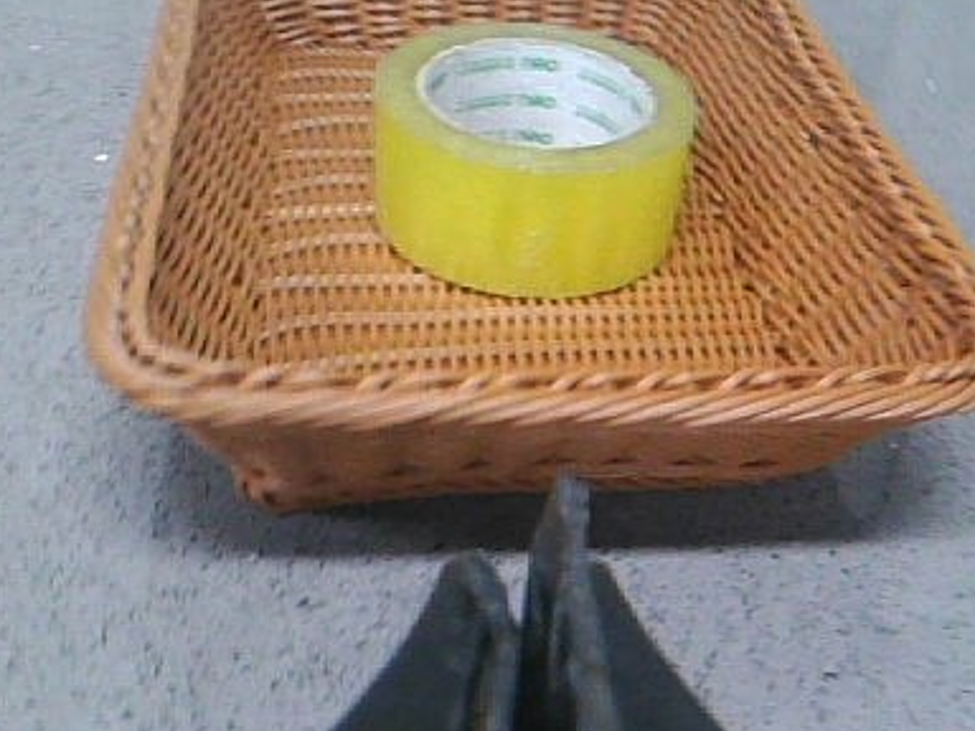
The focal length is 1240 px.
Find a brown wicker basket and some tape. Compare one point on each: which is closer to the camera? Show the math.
Brown wicker basket: at (821, 313), depth ≈ 40.2 cm
Tape: at (511, 105), depth ≈ 46.1 cm
Compare the depths: 40.2 < 46.1
Closer to the camera: brown wicker basket
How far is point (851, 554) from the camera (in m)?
0.356
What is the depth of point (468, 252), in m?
0.407
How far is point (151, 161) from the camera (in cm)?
36.4
